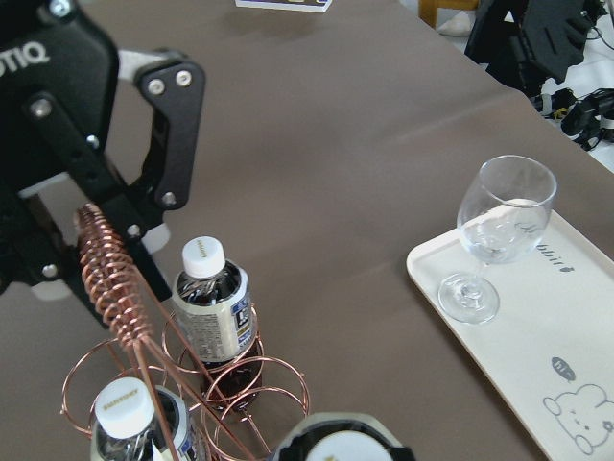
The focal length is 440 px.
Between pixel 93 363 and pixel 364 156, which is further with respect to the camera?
pixel 364 156

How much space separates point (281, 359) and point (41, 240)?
1.216 feet

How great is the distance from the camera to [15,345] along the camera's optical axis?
21.09 inches

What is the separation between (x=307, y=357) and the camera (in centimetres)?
49.8

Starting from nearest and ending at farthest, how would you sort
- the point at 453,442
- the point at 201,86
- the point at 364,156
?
1. the point at 201,86
2. the point at 453,442
3. the point at 364,156

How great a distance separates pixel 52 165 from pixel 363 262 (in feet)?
1.490

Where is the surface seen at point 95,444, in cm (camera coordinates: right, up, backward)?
(-12.8, -13.0, -26.7)

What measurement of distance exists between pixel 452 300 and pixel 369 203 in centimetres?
18.5

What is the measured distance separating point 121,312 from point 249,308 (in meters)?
0.206

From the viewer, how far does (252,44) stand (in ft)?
3.122

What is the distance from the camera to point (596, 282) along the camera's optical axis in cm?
52.8

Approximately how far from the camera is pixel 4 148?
0.471 feet

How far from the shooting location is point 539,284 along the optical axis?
1.748 ft

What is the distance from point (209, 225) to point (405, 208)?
0.279 metres

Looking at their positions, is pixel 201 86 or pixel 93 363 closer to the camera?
pixel 201 86

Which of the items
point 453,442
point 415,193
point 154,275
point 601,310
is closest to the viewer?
point 154,275

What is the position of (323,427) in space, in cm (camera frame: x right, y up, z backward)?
(0.5, -7.0, -15.6)

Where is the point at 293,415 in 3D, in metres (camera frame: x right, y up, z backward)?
(-0.016, -0.193, -0.459)

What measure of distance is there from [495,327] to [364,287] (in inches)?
6.12

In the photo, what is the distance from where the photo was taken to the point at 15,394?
0.496 metres

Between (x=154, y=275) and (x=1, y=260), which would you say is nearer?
(x=1, y=260)

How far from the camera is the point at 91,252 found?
0.181 m

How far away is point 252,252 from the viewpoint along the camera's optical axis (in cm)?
59.8
